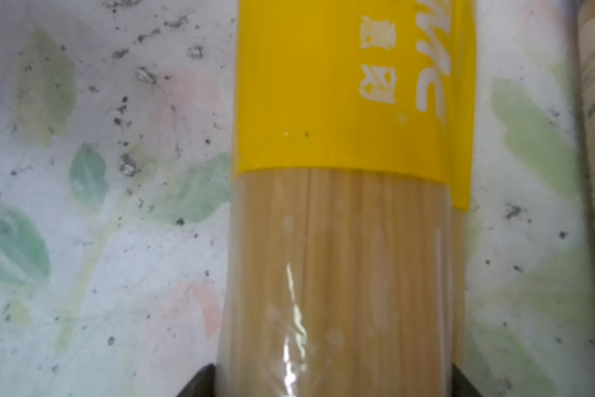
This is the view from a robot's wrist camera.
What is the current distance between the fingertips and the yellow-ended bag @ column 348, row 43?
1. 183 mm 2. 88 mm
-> 2
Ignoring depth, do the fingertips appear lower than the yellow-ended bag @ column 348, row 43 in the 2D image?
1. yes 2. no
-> 1
